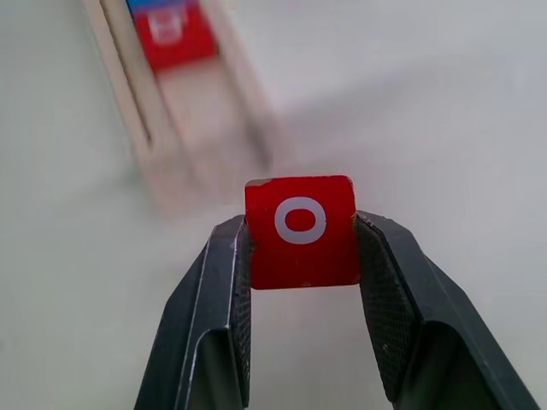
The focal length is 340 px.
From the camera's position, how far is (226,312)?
0.202 feet

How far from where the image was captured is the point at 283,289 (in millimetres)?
93

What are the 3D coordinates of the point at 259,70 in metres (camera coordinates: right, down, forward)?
(-0.004, -0.061, 0.152)

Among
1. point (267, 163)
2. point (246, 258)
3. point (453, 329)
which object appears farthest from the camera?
point (267, 163)

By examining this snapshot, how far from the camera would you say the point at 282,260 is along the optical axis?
9.3 cm

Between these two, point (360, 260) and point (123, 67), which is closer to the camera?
point (360, 260)

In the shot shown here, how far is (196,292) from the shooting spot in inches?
2.58

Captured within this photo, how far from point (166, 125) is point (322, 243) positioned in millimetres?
87

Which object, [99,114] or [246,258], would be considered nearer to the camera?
[246,258]

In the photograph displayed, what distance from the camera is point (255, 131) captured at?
0.470 feet

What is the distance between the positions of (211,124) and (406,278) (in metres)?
0.10

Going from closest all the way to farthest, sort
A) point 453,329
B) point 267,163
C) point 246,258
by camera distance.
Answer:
point 453,329
point 246,258
point 267,163

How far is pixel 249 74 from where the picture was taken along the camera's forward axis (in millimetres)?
151

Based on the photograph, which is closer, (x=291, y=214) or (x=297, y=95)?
(x=291, y=214)

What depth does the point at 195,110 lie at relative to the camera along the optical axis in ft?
0.47

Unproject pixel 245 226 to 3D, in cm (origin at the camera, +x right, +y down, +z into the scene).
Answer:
(-0.6, 0.6, 9.3)

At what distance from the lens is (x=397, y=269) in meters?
0.07

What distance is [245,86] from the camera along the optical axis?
0.15m

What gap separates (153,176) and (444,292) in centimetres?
11.1

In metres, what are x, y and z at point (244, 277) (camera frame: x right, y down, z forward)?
(-0.006, 0.017, 0.080)

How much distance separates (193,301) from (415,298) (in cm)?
4.1

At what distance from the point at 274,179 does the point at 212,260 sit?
3.4cm

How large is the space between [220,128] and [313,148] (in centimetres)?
4.0
